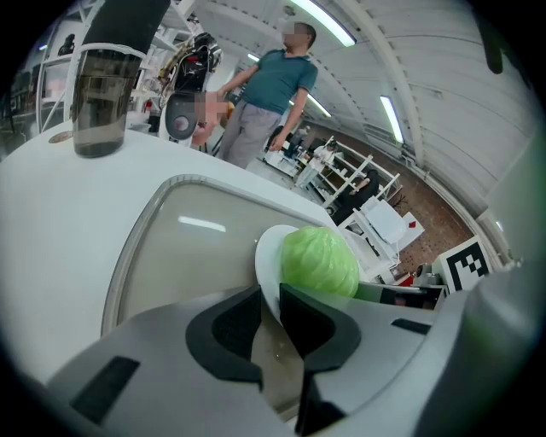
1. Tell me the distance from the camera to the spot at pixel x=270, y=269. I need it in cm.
About 12.4 cm.
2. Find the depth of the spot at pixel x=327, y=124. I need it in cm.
Somewhere near 451.1 cm.
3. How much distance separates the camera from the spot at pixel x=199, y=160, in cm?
Approximately 20.4 cm.
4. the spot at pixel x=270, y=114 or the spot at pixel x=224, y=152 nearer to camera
The spot at pixel x=270, y=114, I think.
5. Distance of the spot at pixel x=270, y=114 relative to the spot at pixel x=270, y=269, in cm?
About 102.9 cm apart.
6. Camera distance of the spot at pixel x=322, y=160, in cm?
Its depth is about 285.6 cm.
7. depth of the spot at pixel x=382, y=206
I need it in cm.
Looks like 101.0 cm.
